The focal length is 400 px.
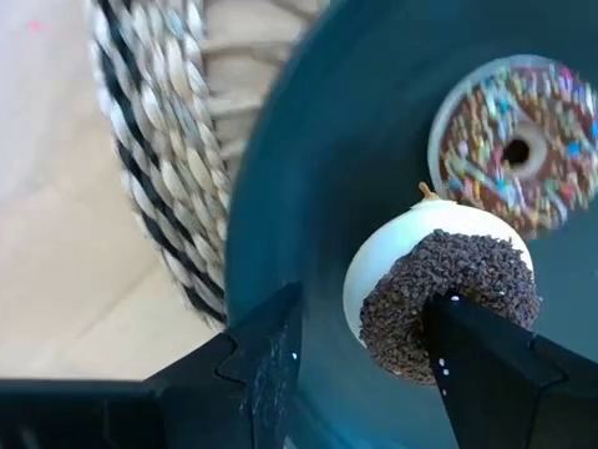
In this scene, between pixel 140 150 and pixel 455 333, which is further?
pixel 140 150

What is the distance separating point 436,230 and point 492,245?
0.013 meters

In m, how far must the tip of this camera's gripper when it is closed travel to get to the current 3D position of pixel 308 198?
0.030

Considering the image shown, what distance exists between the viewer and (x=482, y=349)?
0.066m

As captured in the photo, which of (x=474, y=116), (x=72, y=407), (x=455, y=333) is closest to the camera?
(x=72, y=407)

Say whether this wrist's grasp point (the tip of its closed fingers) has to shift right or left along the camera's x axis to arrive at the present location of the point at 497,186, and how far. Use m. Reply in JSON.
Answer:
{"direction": "right", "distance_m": 0.039}

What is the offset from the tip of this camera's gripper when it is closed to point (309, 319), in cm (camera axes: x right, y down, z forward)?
(-1.1, 0.9, 1.4)

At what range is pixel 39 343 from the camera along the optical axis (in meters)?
0.140

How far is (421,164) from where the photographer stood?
0.390 feet

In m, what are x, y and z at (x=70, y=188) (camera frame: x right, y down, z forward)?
(-0.071, -0.011, 0.128)

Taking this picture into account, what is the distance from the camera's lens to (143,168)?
0.407ft

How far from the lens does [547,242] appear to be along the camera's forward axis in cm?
13.0

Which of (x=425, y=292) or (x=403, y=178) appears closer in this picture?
(x=425, y=292)

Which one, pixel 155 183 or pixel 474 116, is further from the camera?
pixel 155 183

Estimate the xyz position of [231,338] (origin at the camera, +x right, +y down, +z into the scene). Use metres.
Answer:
(-0.012, 0.020, 0.071)

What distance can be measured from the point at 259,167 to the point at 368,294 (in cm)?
4.0

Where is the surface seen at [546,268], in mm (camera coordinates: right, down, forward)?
(84, 15, 132)

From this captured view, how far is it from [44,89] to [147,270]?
6.2 centimetres

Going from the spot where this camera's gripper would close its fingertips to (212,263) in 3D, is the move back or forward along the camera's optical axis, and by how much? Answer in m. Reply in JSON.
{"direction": "forward", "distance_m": 0.024}

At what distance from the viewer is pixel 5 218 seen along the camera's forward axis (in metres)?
0.129

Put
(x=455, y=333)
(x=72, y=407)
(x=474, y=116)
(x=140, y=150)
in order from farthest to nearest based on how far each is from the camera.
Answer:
1. (x=140, y=150)
2. (x=474, y=116)
3. (x=455, y=333)
4. (x=72, y=407)

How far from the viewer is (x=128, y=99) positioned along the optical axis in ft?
0.391

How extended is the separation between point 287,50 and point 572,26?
8.3 cm

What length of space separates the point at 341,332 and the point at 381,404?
3.0cm

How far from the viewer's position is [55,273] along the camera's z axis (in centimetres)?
13.4

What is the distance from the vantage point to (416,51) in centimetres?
10.8

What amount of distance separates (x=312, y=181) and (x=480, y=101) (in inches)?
1.90
